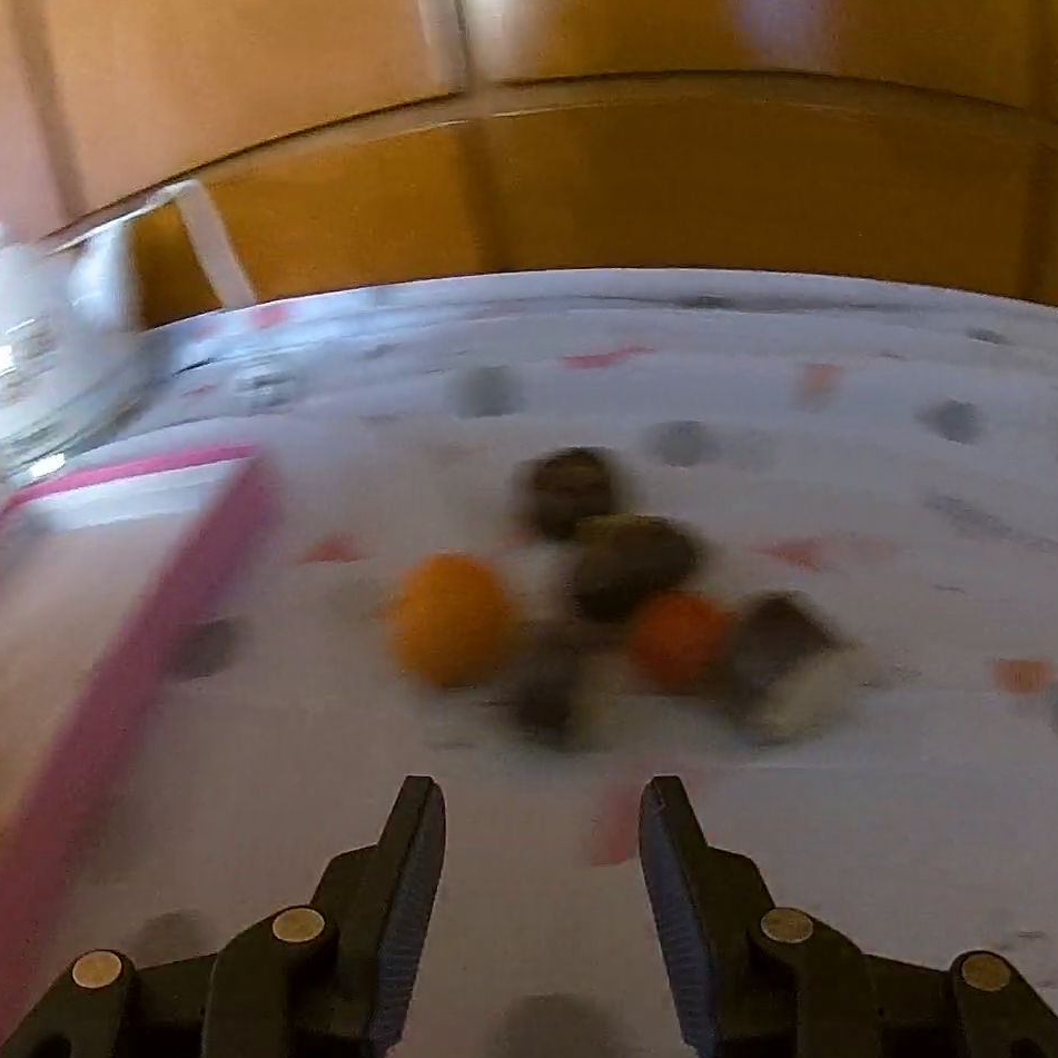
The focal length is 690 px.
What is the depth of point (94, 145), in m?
0.388
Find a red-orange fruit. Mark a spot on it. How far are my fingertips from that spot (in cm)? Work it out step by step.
Where the fingertips would meet: at (545, 798), depth ≈ 12.9 cm
Red-orange fruit: at (674, 640), depth ≈ 19.1 cm
Forward = object depth - fingertip depth = 19.1 - 12.9 = 6.2 cm
Right of the fingertips ≈ 3.7 cm
Down from the fingertips ≈ -2.8 cm
Distance = sqrt(forward^2 + right^2 + down^2) = sqrt(6.2^2 + 3.7^2 + (-2.8)^2) = 7.7 cm
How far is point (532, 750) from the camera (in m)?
0.190
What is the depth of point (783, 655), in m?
0.169
